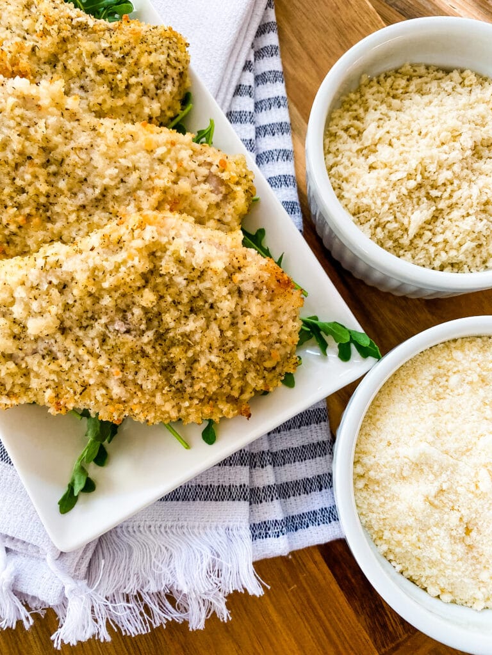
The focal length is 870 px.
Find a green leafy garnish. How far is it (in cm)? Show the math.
Location: (86, 458)
Opposite edges: (65, 513), (100, 421)
Apparent size = √((100 - 65)² + (513 - 421)²) = 98 px
Actual size ≈ 3.7 cm
Depth = focal length · actual size / apparent size = 870 · 3.7 / 98 = 32.8 cm
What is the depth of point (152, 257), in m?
0.30
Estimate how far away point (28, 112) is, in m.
0.31
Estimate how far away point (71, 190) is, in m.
0.31
